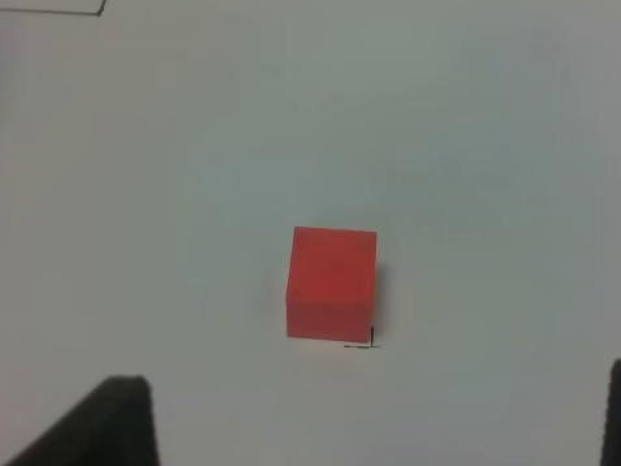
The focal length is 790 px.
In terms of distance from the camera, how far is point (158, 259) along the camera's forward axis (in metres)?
0.415

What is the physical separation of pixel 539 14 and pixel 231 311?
0.302 m

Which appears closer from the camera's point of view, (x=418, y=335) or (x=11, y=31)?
(x=418, y=335)

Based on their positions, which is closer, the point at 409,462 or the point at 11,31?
the point at 409,462

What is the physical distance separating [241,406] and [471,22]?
30.4cm

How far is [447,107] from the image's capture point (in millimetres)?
481

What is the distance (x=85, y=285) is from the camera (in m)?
0.404

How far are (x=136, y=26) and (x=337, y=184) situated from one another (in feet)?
0.588

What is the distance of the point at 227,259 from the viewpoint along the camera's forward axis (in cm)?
41.6

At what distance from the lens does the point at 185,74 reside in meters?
0.492

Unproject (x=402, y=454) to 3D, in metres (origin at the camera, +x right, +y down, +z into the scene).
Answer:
(0.041, 0.099, 0.357)

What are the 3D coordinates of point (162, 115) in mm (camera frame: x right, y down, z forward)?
(-88, -70, 472)

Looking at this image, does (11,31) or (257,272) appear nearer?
(257,272)

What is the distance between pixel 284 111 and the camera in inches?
18.74

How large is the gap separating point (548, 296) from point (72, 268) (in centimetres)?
24.3

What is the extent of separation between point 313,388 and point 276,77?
8.17 inches

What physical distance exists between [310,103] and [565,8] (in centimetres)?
19.9

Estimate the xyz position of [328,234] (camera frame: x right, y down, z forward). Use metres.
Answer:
(0.009, 0.001, 0.384)

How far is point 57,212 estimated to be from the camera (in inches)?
16.91

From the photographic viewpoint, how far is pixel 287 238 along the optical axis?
0.424 metres

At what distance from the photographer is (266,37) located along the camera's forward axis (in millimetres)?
512
